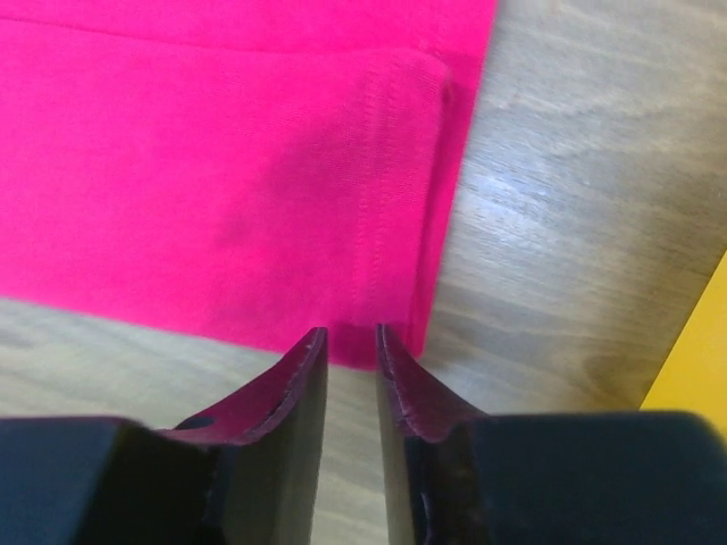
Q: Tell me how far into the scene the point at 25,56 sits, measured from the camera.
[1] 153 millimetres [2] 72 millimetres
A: 1
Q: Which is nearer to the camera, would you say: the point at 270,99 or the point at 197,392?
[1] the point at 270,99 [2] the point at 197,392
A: 1
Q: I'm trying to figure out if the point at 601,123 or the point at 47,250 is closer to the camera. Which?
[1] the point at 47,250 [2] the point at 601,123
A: 2
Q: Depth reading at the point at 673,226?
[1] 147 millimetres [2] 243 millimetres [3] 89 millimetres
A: 1
